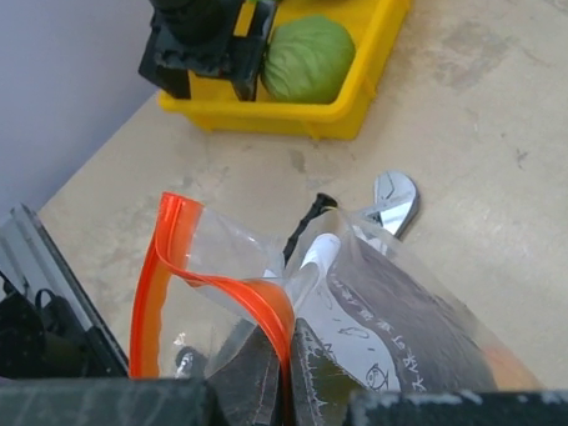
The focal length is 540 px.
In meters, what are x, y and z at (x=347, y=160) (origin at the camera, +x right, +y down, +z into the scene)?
(0.063, -0.052, 0.535)

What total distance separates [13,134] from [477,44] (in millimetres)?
566

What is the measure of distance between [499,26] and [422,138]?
0.147 metres

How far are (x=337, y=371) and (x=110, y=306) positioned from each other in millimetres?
520

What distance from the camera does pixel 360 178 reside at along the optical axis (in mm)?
517

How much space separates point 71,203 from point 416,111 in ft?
1.473

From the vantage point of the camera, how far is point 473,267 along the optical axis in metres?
0.425

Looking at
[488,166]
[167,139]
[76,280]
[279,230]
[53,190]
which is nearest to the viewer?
[488,166]

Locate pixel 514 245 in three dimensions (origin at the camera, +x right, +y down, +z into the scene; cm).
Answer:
(18.0, 2.5, 41.9)

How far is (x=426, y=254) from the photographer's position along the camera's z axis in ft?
1.473

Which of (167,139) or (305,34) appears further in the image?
(167,139)

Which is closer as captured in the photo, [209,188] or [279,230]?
[279,230]

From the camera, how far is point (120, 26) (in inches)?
27.68

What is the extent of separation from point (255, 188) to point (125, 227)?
6.71 inches

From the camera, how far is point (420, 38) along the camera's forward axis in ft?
1.890

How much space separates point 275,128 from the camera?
0.582 m

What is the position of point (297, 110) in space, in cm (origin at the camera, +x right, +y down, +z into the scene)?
(1.3, -9.9, 51.9)

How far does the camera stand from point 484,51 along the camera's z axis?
0.527 metres

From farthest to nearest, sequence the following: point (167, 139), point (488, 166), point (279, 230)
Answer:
point (167, 139), point (279, 230), point (488, 166)

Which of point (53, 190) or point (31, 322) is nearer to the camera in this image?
point (31, 322)

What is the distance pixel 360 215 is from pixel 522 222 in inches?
5.16

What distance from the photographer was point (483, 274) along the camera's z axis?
0.419 meters

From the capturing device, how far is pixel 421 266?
1.456 feet
